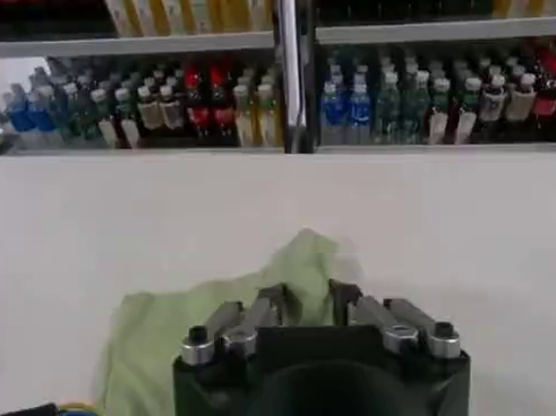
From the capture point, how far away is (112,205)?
0.327 metres

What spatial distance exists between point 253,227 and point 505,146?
3.281 ft

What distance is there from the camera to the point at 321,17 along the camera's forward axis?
0.934m

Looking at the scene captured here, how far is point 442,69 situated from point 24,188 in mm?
1073

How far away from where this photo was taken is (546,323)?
0.201m

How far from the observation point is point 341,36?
0.925 meters

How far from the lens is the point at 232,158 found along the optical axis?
0.367 meters

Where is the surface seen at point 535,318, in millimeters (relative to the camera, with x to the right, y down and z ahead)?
(148, 63, 204)

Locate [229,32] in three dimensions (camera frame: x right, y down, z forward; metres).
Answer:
(-0.125, -0.455, 0.985)

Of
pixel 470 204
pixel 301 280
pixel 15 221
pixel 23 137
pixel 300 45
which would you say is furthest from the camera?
pixel 23 137

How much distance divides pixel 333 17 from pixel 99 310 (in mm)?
912

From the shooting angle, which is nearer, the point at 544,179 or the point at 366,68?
the point at 544,179

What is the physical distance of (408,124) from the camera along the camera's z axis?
1050 millimetres

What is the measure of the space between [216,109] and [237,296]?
94.1 cm

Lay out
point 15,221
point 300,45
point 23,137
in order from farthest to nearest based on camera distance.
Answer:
point 23,137, point 300,45, point 15,221

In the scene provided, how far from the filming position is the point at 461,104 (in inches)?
39.23

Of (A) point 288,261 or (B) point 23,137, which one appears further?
(B) point 23,137

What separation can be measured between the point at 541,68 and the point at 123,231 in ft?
3.676

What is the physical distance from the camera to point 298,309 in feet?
0.740

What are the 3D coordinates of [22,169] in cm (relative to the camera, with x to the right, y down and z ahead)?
(-25.6, -3.9, 38.9)

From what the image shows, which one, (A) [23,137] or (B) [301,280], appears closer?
(B) [301,280]

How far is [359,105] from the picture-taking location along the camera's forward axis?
40.70 inches

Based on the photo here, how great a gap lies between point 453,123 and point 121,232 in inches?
39.34
